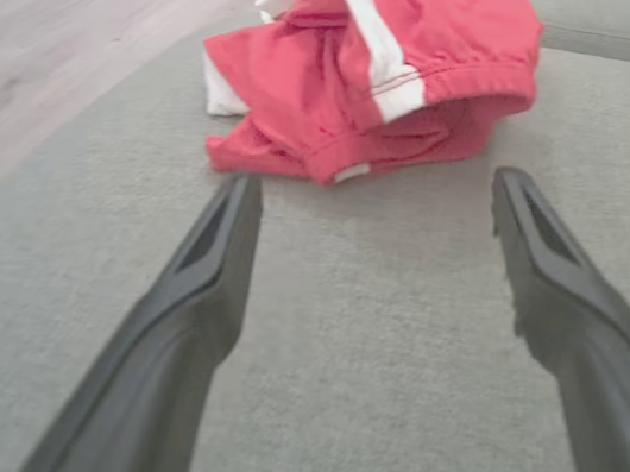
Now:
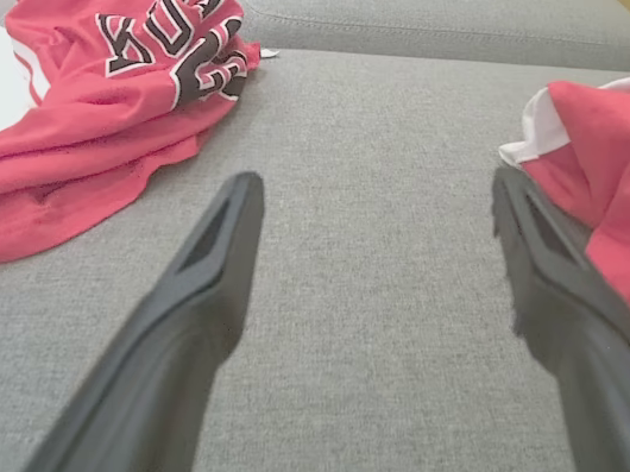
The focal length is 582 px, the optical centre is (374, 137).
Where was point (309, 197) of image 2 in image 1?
[592, 169]
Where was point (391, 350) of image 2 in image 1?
out of view
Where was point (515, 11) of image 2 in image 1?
out of view
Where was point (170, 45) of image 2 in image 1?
hidden
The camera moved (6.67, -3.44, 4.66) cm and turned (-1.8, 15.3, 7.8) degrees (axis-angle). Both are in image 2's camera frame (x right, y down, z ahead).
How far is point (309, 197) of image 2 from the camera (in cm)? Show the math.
Match in image 1: (592, 169)
Lens distortion: small
Corrected for the turn = (592, 169) rotated by (1.8, -15.3, -7.8) degrees = (429, 131)
Disparity in x = 429 - 309 = 120 px
Pixels from centre = 429 - 374 = 55 px
Depth = (focal length × move right - pixels from centre × move ahead) / disparity = (582 × 6.67 - 55 × 4.66) / 120 = (3881.94 - 256.3) / 120 = 3625.64 / 120 = 30.2 cm
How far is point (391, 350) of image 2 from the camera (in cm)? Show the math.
Match in image 1: out of view, so can't triangulate
Depth ≈ 23.4 cm
